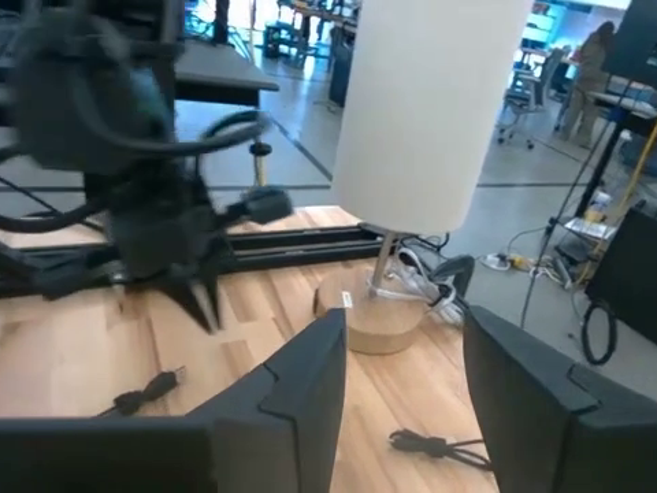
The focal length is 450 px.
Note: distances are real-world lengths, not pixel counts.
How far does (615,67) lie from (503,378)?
3.06m

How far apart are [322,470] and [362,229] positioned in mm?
694

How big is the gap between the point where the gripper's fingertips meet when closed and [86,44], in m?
0.22

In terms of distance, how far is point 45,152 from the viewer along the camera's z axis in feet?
0.77

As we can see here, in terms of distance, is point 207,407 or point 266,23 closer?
point 207,407

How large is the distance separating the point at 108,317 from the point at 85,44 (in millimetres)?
365

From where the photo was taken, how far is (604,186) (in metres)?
3.17

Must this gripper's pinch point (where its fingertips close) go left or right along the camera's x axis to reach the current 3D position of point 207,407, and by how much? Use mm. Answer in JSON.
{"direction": "left", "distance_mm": 37}

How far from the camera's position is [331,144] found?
3928 mm

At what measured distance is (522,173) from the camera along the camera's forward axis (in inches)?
166.32

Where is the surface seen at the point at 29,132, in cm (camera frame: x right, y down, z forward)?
(-14.6, -5.6, 23.1)

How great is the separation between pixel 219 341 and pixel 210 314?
0.16m

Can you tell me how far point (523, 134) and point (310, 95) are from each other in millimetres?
2655

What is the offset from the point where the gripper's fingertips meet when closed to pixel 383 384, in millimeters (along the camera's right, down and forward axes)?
(43, 135, 386)

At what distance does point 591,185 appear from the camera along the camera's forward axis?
2.92 meters

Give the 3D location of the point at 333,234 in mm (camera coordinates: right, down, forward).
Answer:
(10, -19, 734)

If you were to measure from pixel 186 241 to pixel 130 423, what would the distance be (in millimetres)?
268

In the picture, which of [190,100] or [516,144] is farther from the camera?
[516,144]

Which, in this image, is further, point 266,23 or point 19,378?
point 266,23

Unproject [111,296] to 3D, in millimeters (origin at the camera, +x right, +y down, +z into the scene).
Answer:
(-257, 60, 553)

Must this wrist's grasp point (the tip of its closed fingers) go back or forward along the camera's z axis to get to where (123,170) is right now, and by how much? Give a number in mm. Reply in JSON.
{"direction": "forward", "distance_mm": 154}

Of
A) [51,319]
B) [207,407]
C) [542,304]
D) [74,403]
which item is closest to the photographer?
[207,407]

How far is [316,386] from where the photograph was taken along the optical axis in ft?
0.22

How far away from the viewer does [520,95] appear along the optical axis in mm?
5189

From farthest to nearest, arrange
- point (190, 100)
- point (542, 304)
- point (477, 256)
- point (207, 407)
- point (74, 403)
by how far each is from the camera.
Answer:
1. point (477, 256)
2. point (542, 304)
3. point (190, 100)
4. point (74, 403)
5. point (207, 407)

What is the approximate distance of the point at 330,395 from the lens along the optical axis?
78 mm

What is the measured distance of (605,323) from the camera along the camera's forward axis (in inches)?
80.80
